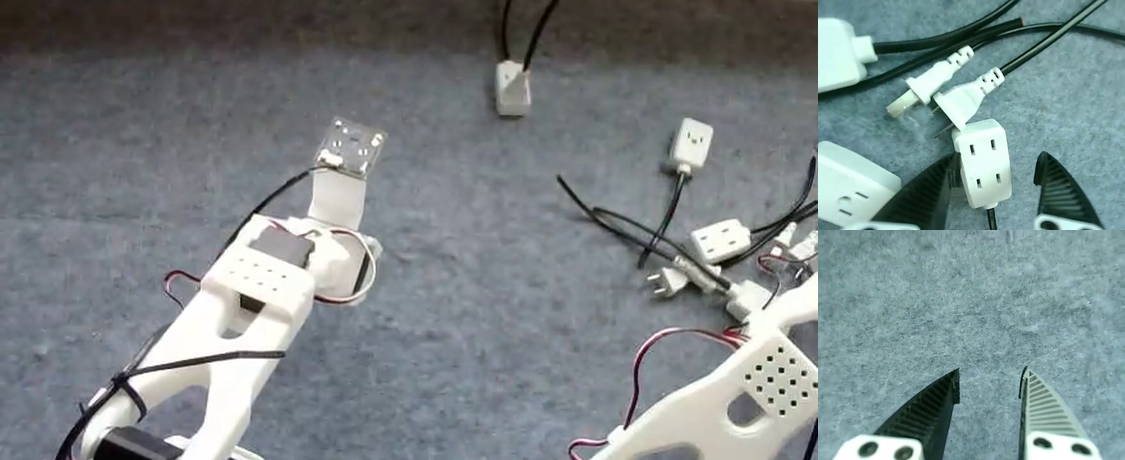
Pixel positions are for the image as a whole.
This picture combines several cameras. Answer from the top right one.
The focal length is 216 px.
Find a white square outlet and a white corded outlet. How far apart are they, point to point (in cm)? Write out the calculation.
White square outlet: at (851, 184), depth ≈ 9.8 cm
White corded outlet: at (835, 50), depth ≈ 8.6 cm
Difference in the image plane ≈ 5.7 cm
Depth difference = 9.8 - 8.6 = 1.2 cm
Distance = √(difference in the image plane² + depth difference²) = √(5.7² + 1.2²) = 5.8 cm
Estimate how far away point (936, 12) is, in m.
0.11
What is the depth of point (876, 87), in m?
0.11
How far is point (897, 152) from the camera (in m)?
0.12
